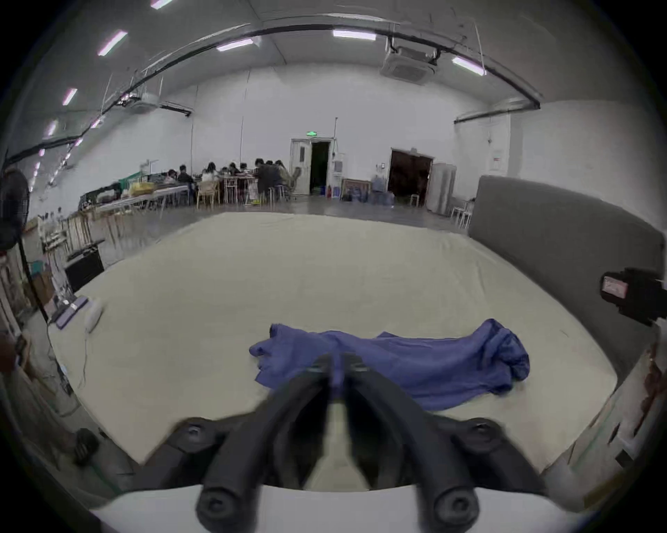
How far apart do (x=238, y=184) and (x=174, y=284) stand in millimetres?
5194

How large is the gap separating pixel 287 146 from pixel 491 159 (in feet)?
26.144

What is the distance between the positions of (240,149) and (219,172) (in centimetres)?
236.9

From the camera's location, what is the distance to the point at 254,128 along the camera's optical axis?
5.685 metres

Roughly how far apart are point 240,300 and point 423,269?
0.636 meters

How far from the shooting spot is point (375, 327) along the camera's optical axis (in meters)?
0.412

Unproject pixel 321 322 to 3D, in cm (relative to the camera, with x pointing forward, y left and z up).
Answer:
(41.8, 2.7, -12.0)

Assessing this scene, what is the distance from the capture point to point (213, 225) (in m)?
1.057

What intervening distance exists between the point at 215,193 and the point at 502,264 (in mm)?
5857

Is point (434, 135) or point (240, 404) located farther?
point (434, 135)

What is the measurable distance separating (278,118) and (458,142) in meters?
6.767

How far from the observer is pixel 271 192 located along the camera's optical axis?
4774mm

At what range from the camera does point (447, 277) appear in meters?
0.659

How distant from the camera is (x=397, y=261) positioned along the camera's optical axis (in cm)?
75.0

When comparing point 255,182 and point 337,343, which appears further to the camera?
point 255,182

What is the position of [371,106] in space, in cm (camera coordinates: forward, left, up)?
(534.5, -132.9, 561.4)

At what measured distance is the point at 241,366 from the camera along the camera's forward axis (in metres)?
0.292

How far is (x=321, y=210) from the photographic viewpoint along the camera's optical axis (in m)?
4.527

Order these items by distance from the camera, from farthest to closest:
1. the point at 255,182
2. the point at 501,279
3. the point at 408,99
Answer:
the point at 408,99, the point at 255,182, the point at 501,279

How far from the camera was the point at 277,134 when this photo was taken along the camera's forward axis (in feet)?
19.161

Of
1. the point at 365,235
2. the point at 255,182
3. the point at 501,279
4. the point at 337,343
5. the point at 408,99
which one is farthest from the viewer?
the point at 408,99

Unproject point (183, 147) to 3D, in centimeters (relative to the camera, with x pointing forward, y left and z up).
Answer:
(571.5, 632.6, 505.9)
